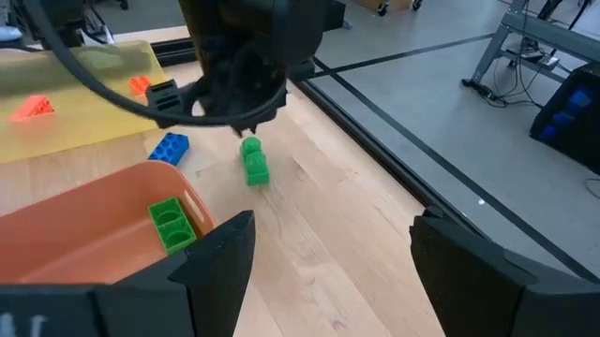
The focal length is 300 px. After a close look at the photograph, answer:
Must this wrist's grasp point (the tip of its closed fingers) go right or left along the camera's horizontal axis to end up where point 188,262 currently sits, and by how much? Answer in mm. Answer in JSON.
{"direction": "left", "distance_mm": 35}

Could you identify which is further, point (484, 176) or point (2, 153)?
point (484, 176)

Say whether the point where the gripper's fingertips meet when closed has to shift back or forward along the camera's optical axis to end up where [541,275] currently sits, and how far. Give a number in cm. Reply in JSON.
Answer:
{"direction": "back", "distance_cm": 4.9}

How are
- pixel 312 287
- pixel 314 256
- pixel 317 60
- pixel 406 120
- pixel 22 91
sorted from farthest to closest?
pixel 317 60
pixel 406 120
pixel 22 91
pixel 314 256
pixel 312 287

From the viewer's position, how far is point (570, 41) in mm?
1900

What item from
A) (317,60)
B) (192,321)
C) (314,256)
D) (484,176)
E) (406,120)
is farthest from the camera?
(317,60)

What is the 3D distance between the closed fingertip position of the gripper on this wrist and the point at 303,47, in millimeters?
171

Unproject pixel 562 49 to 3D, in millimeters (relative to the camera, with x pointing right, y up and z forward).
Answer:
(1691, 780, 1945)

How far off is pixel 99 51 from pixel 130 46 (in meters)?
0.050

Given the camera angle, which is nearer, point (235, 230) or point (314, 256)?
point (235, 230)

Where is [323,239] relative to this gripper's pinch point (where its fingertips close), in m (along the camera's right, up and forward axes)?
(0.018, -0.066, 0.260)

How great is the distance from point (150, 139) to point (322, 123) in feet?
0.910

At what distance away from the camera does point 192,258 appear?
6.9 centimetres

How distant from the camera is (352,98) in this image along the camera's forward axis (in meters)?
2.146

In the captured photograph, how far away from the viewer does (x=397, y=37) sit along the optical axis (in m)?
2.965

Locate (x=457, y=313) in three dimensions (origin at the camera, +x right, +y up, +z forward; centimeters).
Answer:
(4.1, -3.7, 7.8)

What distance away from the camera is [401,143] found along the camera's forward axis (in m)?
1.856

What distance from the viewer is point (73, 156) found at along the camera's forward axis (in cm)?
41.8

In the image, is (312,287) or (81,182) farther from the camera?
(81,182)

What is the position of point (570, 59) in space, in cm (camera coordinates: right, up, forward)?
(205.2, 83.9, 228.7)

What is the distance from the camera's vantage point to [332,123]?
0.533m

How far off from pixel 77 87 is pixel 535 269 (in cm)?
64.5

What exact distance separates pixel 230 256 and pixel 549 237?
1.875 m

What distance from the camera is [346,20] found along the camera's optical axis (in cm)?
317.8

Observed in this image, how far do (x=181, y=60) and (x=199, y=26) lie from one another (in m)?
0.405

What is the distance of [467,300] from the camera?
74 mm
